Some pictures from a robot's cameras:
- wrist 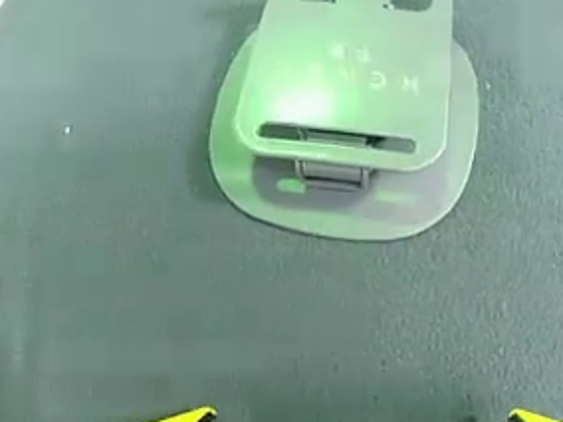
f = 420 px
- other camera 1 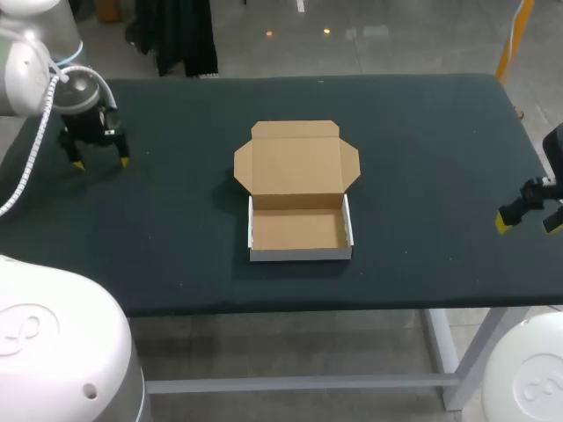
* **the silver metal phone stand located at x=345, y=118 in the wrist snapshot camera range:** 109 mm.
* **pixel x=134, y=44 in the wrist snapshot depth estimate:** 154 mm.
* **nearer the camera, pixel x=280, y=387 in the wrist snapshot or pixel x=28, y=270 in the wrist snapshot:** Pixel x=280, y=387 in the wrist snapshot.
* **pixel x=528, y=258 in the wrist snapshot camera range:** 108 mm.
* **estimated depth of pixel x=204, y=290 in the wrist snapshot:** 124 mm.
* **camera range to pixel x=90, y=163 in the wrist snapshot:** 144 mm.
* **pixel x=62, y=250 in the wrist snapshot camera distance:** 138 mm.
